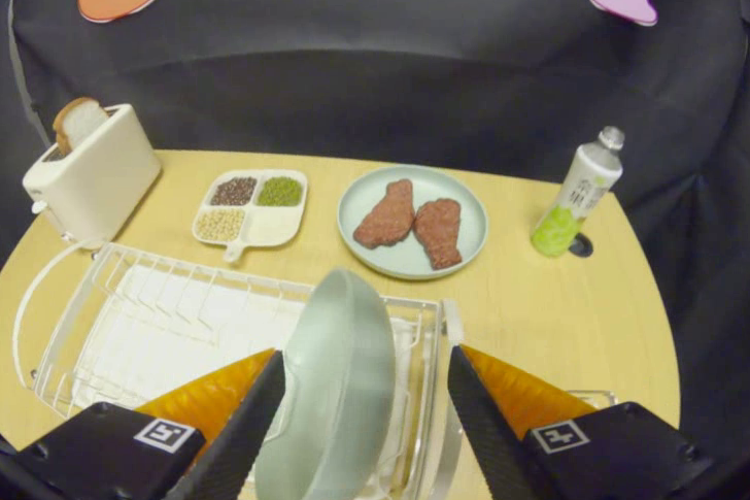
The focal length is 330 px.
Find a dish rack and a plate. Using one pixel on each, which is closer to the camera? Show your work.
Dish rack: at (163, 318), depth ≈ 33.1 cm
Plate: at (401, 261), depth ≈ 41.6 cm
Compare the depths: 33.1 < 41.6
Answer: dish rack
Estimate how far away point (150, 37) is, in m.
0.439
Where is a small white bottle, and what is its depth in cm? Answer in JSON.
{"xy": [598, 168], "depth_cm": 30.6}
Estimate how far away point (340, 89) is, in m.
0.558
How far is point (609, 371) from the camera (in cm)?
29.5
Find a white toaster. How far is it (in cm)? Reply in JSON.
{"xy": [99, 171], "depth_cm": 35.1}
